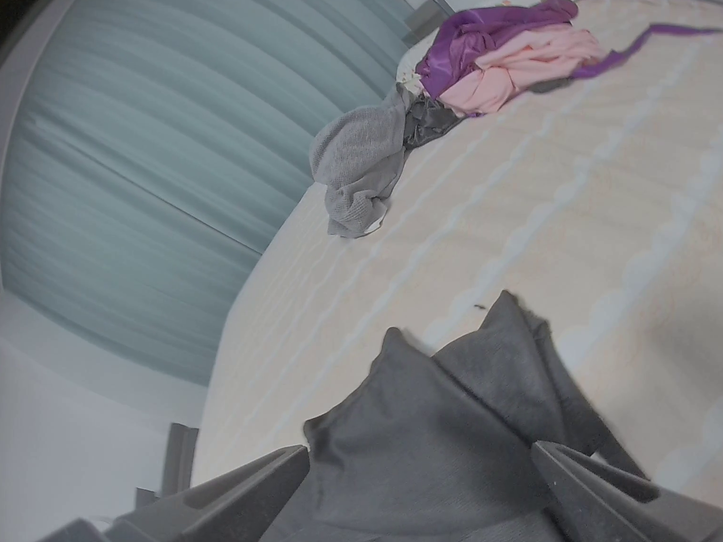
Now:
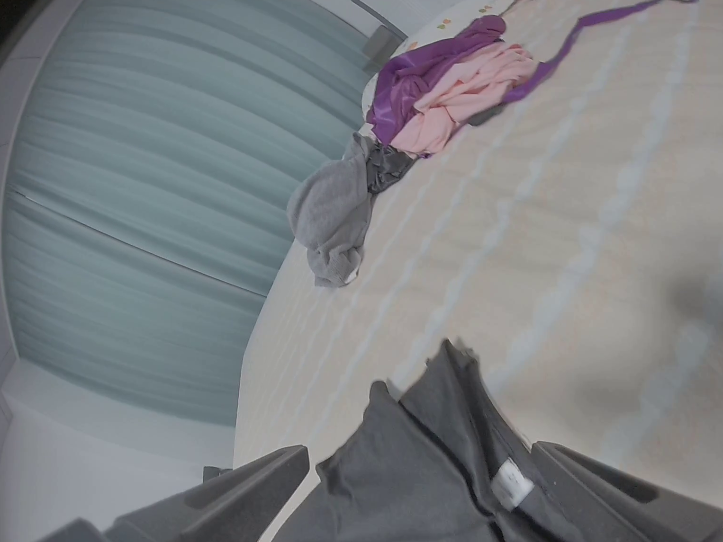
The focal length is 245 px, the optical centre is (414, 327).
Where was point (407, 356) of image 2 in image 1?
[446, 312]
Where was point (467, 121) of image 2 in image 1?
[530, 88]
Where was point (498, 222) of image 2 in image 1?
[573, 178]
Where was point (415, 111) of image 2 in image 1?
[474, 67]
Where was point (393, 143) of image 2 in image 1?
[443, 96]
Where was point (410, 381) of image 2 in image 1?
[449, 339]
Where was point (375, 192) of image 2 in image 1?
[410, 146]
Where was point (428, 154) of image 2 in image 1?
[479, 113]
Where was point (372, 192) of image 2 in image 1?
[407, 146]
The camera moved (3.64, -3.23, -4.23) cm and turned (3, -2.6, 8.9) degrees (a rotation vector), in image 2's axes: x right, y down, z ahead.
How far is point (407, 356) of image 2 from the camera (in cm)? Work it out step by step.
Match in image 1: (446, 312)
Lens distortion: small
With the camera's turn undone = (446, 312) rotated by (-3, 2.6, -8.9) degrees = (456, 319)
Shift in x = 456 - 407 = 49 px
Pixels from centre = 456 - 414 = 42 px
Depth = (focal length * move right - pixels from centre * move ahead) / shift = (245 * 3.64 - 42 * (-4.23)) / 49 = (891.8 - (-177.66)) / 49 = 1069.46 / 49 = 21.8 cm
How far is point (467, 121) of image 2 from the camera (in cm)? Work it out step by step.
Match in image 1: (530, 88)
Lens distortion: too large to triangulate
Depth: about 26.3 cm
